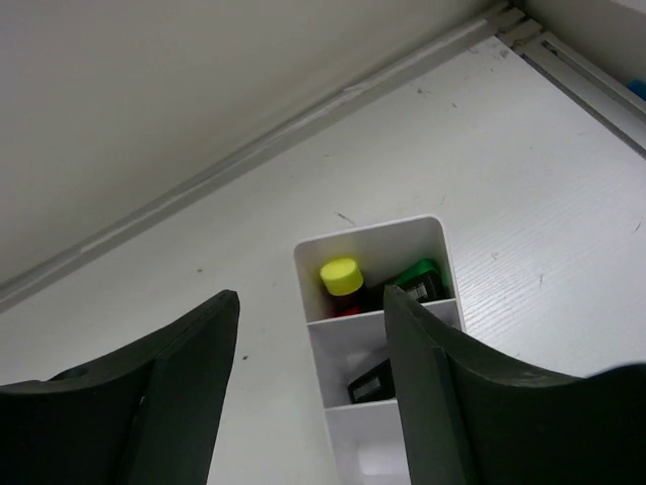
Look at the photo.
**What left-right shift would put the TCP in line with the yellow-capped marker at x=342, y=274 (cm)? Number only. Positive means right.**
+1.7

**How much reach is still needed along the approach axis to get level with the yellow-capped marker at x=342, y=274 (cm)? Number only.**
7.4

